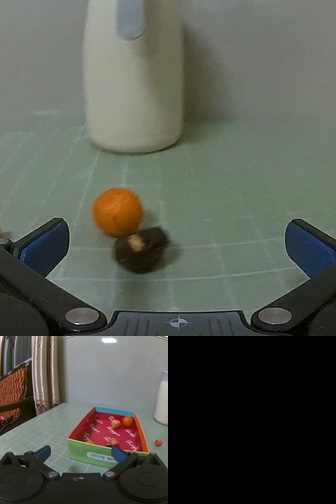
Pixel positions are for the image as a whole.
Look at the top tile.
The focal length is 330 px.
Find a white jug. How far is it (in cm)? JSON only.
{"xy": [133, 59], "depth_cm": 35.4}
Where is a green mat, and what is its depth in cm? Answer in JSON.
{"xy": [267, 190], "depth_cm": 31.8}
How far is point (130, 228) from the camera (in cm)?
23.5
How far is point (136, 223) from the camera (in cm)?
23.8
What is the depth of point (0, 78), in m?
0.499
